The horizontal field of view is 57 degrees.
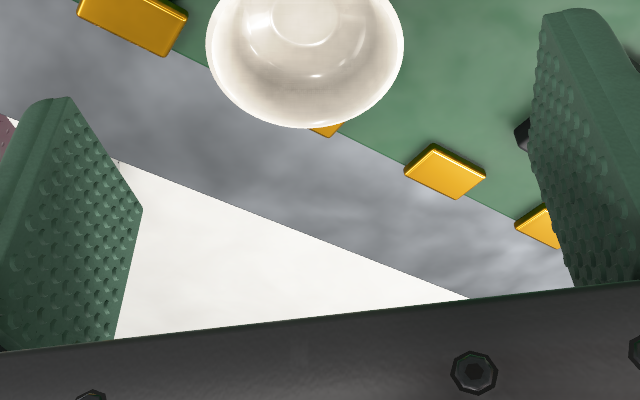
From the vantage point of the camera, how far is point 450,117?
0.258 meters

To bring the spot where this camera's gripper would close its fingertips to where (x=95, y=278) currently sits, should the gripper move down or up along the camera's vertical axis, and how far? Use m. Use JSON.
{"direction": "down", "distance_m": 0.033}

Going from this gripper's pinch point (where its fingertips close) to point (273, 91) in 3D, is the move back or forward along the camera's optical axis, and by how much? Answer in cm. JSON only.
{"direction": "forward", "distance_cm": 7.1}

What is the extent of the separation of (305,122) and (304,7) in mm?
37

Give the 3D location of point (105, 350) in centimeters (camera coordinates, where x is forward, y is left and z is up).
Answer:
(7.2, 2.6, -1.8)

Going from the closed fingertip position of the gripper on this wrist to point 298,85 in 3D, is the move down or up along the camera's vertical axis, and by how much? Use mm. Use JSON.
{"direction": "up", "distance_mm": 23}

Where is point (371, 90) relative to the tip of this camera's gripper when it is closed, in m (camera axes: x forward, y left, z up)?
(0.061, -0.018, 0.019)

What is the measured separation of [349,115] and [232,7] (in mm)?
53

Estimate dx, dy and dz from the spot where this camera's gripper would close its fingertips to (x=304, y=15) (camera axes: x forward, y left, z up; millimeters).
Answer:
(63, 3, 44)

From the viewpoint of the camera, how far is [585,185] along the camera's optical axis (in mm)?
98

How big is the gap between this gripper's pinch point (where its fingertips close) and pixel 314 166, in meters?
0.176

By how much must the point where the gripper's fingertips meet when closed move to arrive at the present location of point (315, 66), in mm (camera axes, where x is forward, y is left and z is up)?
(74, 0, 30)

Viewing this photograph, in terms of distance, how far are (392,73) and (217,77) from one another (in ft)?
0.179

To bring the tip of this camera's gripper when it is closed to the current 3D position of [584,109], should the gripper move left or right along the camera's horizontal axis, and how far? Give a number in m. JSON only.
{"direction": "right", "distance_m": 0.044}

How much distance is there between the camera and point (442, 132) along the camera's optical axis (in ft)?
0.869

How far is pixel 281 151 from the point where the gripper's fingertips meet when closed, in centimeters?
16.8

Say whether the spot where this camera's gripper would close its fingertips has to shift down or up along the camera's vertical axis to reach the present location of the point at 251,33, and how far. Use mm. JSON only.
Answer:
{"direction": "up", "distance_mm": 38}

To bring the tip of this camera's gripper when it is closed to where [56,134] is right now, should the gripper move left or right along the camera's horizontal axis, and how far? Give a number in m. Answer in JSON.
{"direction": "left", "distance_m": 0.050}

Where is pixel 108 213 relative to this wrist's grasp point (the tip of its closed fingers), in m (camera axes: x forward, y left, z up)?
(0.001, 0.046, -0.020)

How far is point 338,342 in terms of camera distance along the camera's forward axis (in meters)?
0.066
